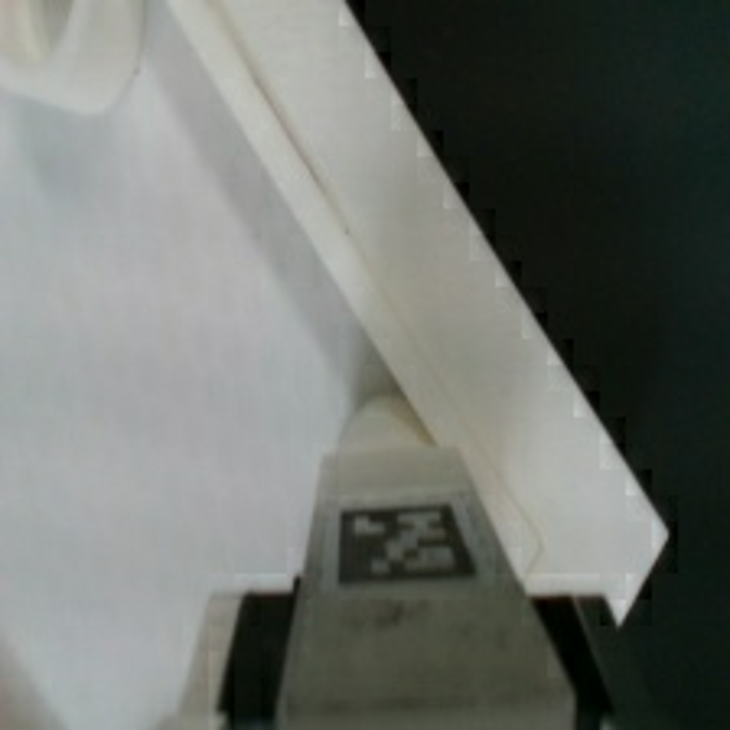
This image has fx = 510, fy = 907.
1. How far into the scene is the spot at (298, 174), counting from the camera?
Roughly 11.7 cm.
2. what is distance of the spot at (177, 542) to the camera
Roughly 15.6 cm.
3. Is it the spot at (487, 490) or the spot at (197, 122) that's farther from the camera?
The spot at (197, 122).
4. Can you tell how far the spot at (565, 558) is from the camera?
Roughly 12.0 cm.
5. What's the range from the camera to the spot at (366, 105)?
Roughly 11.4 cm.
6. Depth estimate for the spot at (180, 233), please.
Roughly 14.8 cm.
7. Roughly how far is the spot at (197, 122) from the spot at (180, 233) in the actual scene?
Roughly 1.8 cm.
